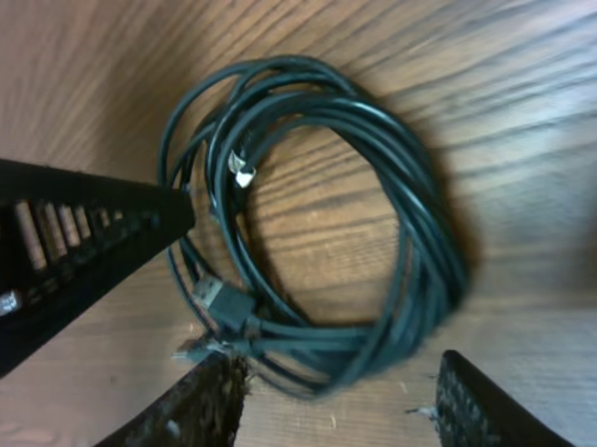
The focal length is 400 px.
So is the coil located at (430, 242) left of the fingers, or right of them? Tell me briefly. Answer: Going by the photo, right.
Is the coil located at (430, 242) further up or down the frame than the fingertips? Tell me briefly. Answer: The coil located at (430, 242) is further up in the frame.
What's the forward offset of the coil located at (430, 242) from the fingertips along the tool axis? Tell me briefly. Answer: Around 4.2 cm to go.
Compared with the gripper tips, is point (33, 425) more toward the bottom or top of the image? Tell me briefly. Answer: Point (33, 425) is closer to the bottom edge than the gripper tips.
